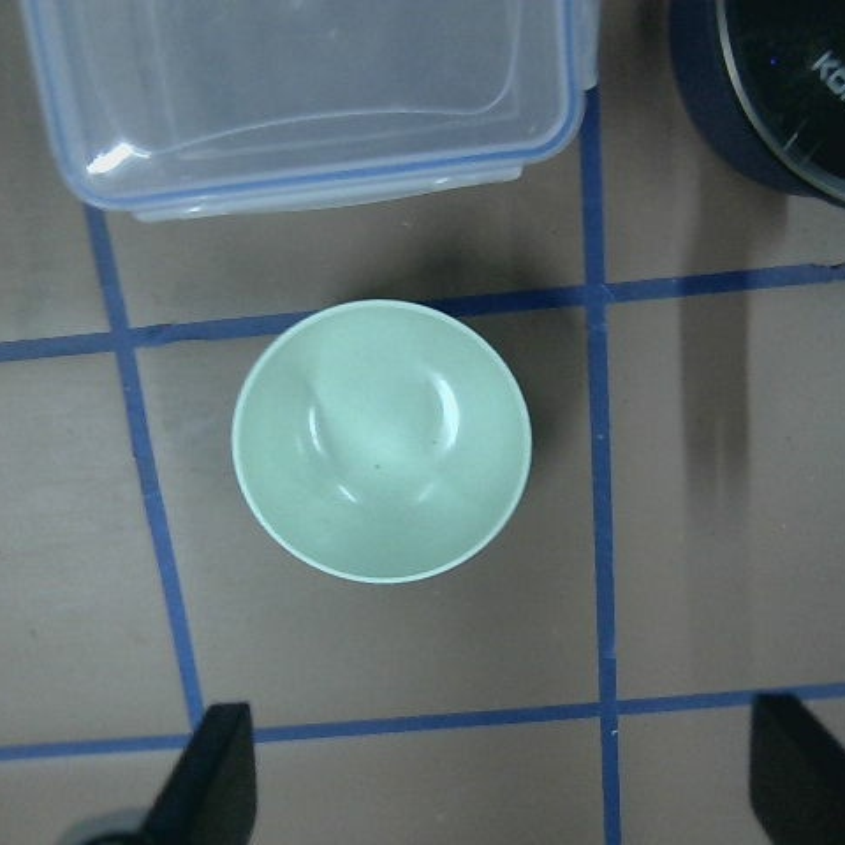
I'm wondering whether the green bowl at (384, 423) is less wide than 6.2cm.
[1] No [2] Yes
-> [1]
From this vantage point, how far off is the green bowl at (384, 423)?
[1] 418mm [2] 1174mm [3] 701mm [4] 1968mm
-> [1]
